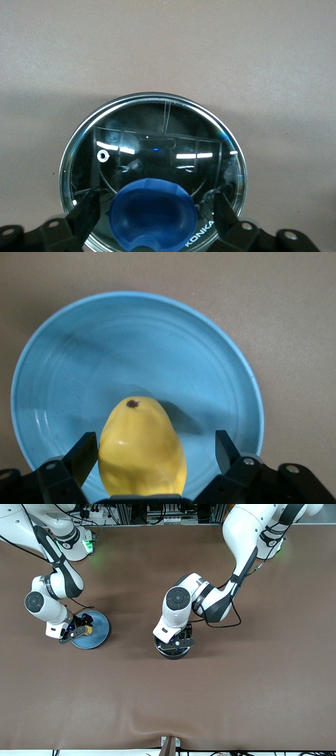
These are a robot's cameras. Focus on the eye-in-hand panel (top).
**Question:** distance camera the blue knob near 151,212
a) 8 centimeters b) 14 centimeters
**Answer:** b) 14 centimeters

